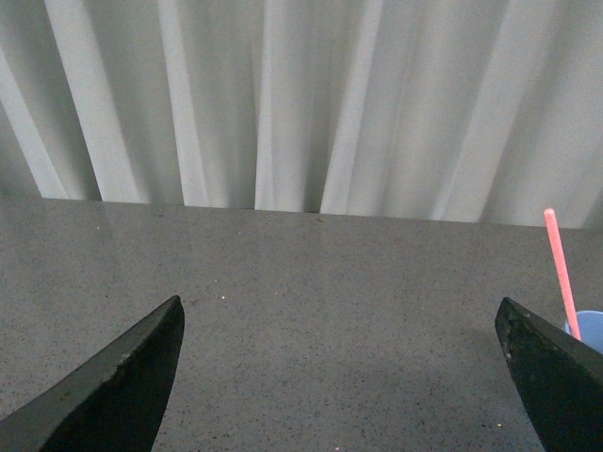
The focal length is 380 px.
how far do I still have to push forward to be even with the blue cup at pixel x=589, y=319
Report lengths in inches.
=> 6.8
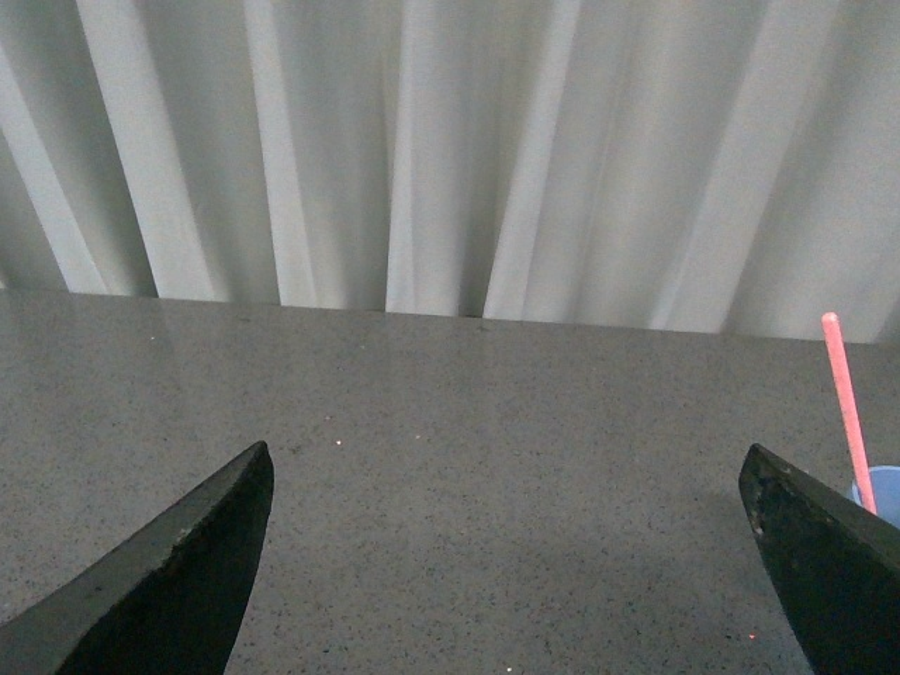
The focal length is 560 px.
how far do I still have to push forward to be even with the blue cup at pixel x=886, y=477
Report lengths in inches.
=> 6.7
